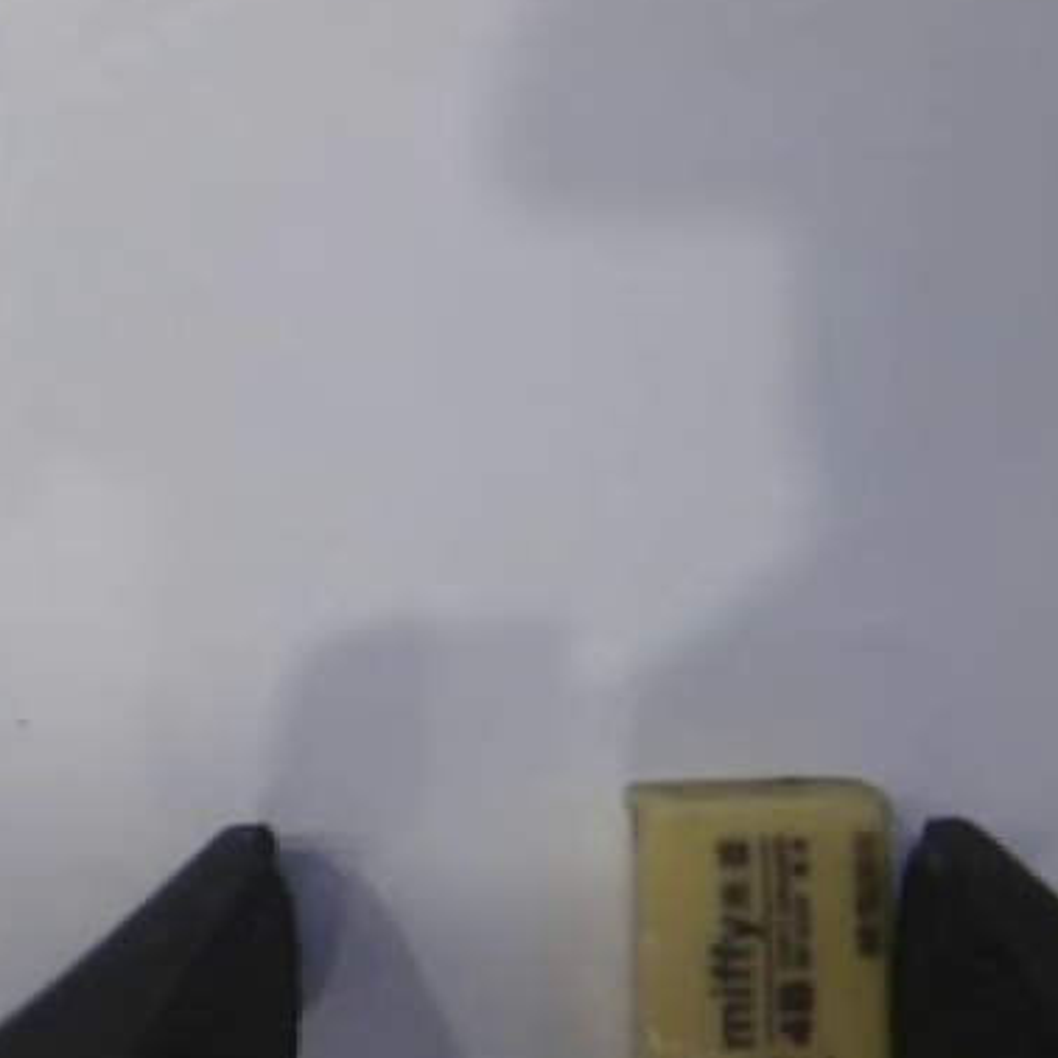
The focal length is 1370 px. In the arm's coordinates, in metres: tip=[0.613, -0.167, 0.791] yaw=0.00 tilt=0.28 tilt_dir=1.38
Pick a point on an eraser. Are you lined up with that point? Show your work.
Eraser: pixel (762, 975)
Spot straight below the gripper: (583, 847)
Error right in the picture ~ 0.014 m
Error up in the picture ~ -0.007 m
Picture right, in the arm's axes = (cos(yaw), sin(yaw)) = (cos(0.00), sin(0.00)) = (1.000, 0.000)
Picture up, in the arm's axes = (-sin(yaw), cos(yaw)) = (0.000, 1.000)
Move = error right * picture right + error up * picture up = 0.014 * (1.000, 0.000) + (-0.007) * (0.000, 1.000) = (0.014, -0.007) m
Goal = tip + move = (0.613, -0.167) + (0.014, -0.007) = (0.627, -0.174) m
Distance to move = sqrt(0.014**2 + (-0.007)**2) = 0.016 m
Lined up (within 0.02 m)? 0.016 < 0.02, so yes
